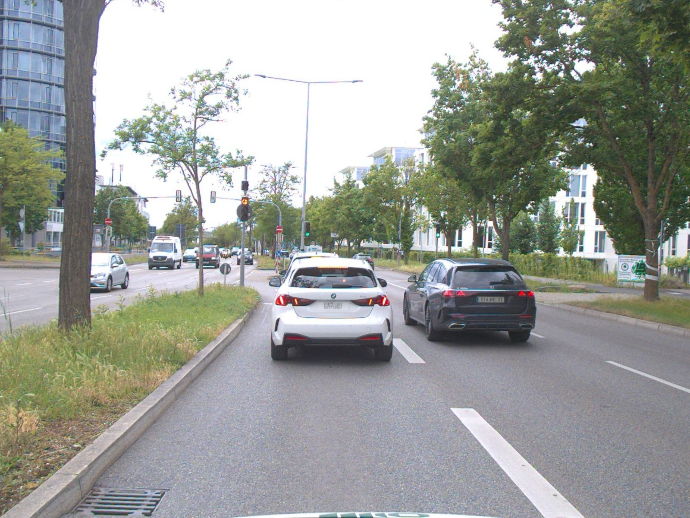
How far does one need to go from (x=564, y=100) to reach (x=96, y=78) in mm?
16357

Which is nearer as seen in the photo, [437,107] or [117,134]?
[117,134]

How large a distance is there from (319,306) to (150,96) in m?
10.9

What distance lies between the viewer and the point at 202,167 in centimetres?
1896

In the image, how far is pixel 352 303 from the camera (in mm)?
9758

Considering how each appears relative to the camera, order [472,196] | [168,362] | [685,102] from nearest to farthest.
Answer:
[168,362] < [685,102] < [472,196]

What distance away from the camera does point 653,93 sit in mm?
22974

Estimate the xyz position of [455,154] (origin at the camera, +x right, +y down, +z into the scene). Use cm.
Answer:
(557, -504, 3519)

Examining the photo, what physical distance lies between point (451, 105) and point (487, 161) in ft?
41.3

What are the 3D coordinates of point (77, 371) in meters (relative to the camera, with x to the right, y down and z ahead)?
(-2.74, 1.10, 7.13)

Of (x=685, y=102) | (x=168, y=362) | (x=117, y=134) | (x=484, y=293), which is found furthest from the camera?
(x=685, y=102)

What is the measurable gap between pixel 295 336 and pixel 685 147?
1466 centimetres

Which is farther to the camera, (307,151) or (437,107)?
(307,151)

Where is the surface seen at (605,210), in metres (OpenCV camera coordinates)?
(13.49, -2.37, 36.20)

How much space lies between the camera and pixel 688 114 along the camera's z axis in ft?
60.6

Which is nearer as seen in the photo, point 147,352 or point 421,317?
point 147,352

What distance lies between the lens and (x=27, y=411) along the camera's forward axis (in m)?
5.54

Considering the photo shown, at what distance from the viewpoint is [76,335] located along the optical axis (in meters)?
8.85

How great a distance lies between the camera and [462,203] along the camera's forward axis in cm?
4113

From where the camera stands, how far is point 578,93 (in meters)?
19.0

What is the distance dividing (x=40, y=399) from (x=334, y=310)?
4421 millimetres

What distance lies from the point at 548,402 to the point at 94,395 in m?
4.64

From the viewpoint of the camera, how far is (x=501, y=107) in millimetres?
22089
